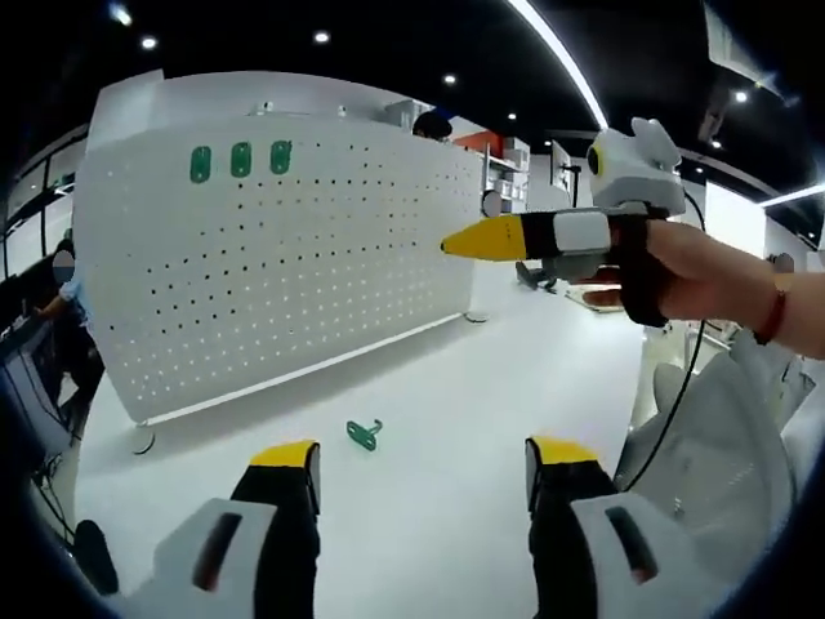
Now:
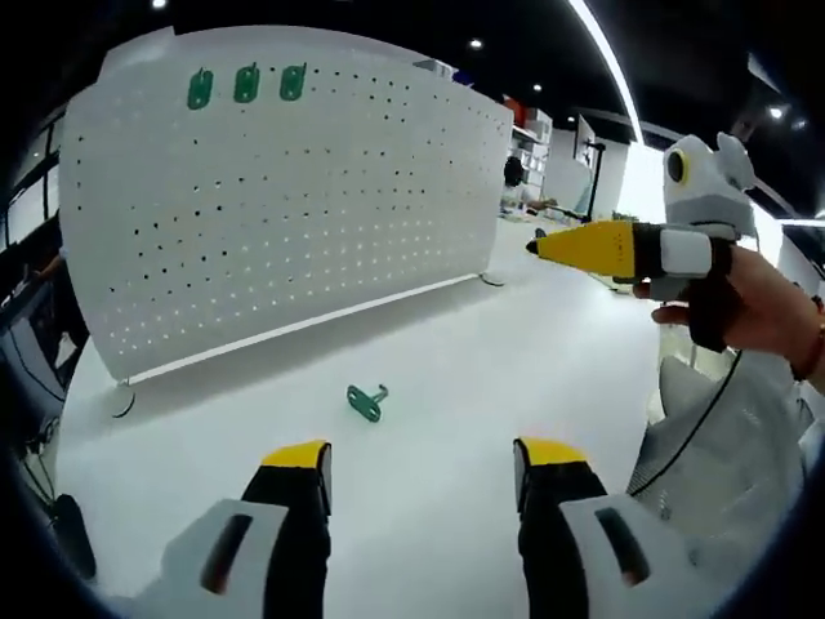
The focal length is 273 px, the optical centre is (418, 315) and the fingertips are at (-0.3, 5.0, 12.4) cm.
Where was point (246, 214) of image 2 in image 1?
[249, 277]
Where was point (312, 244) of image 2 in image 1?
[308, 301]
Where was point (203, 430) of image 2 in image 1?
[221, 463]
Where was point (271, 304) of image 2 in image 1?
[275, 355]
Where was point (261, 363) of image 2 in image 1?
[268, 407]
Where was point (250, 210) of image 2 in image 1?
[252, 273]
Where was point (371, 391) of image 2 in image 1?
[368, 425]
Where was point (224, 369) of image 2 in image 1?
[235, 413]
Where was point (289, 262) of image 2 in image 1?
[289, 318]
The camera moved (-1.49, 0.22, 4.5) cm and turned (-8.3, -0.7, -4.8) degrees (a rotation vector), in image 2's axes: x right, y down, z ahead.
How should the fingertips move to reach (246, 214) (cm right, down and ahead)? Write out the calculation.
Match in image 1: (249, 277)
Lens distortion: too large to triangulate
Depth by eye: about 23.8 cm
Right of the camera: about -18.6 cm
Down from the camera: about -10.9 cm
Offset = (right, down, depth) - fingertips = (-18.6, -10.9, 23.8) - (-0.3, 5.0, 12.4) = (-18.3, -15.9, 11.4) cm
Would closing now pinch that exact spot? no
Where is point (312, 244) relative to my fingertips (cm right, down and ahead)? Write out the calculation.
Match in image 1: (308, 301)
Lens distortion: small
With the camera's turn undone = (308, 301) rotated by (8.3, 0.7, 4.8) degrees = (313, 252)
Shift in y = 252 - 244 = 8 px, too small to triangulate
Depth by eye: about 31.1 cm
Right of the camera: about -13.1 cm
Down from the camera: about -8.8 cm
Offset = (right, down, depth) - fingertips = (-13.1, -8.8, 31.1) - (-0.3, 5.0, 12.4) = (-12.8, -13.8, 18.7) cm
Would closing now pinch that exact spot? no
